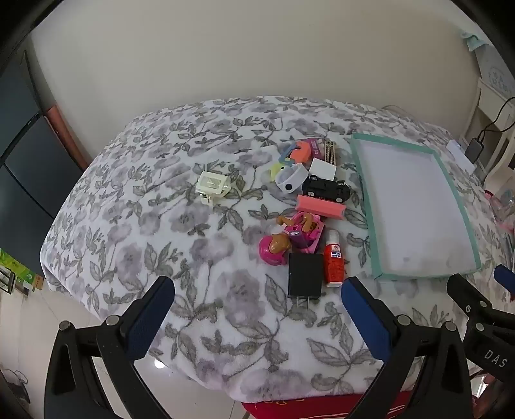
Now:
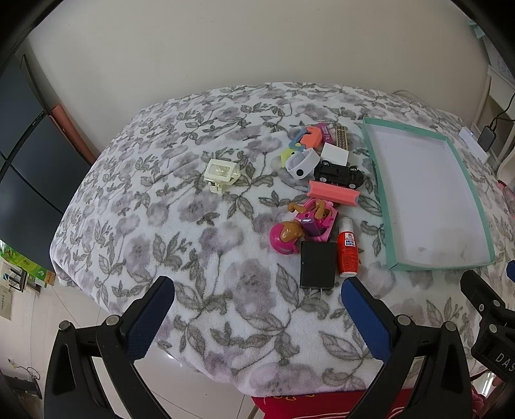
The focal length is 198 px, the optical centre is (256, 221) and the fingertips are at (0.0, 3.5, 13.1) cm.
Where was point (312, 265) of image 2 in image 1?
[299, 275]
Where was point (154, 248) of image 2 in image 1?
[146, 257]
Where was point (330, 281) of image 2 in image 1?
[317, 291]
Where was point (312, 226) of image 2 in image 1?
[300, 238]
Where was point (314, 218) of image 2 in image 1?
[302, 231]
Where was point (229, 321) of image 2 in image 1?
[219, 329]
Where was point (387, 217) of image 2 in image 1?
[373, 230]
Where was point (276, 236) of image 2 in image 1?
[265, 247]
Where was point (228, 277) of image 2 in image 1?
[218, 287]
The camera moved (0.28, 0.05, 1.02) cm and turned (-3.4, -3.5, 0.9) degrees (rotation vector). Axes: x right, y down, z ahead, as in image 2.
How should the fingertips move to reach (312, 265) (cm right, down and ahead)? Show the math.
Same point in image 1: (299, 275)
Lens distortion: small
Corrected for the turn = (299, 275) rotated by (3.4, 3.5, -0.9) degrees = (312, 263)
Parallax in y = 263 - 265 = -2 px, too small to triangulate
Depth by eye ≈ 20.9 cm
Right of the camera ≈ 6.1 cm
Down from the camera ≈ 4.8 cm
Offset = (right, down, depth) - fingertips = (6.1, 4.8, 20.9) - (0.0, 3.5, 13.1) = (6.1, 1.3, 7.8) cm
Between the fingers? no
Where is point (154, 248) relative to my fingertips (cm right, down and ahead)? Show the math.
Same point in image 1: (146, 257)
Lens distortion: too large to triangulate
Depth by eye ≈ 29.1 cm
Right of the camera ≈ -16.6 cm
Down from the camera ≈ 4.4 cm
Offset = (right, down, depth) - fingertips = (-16.6, 4.4, 29.1) - (0.0, 3.5, 13.1) = (-16.6, 0.9, 16.0) cm
Between the fingers? no
